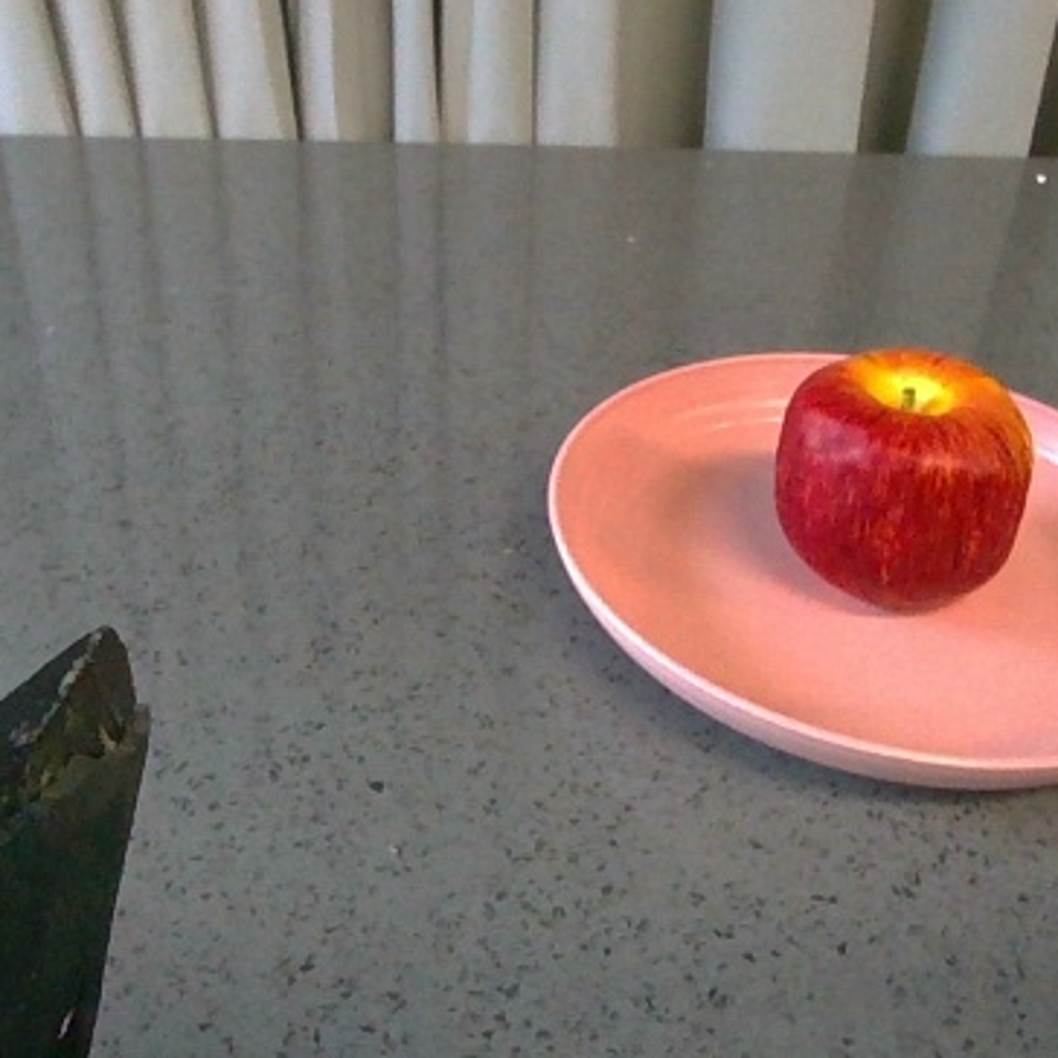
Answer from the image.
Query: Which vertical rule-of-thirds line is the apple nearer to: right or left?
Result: Right
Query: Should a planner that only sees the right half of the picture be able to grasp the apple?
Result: Yes
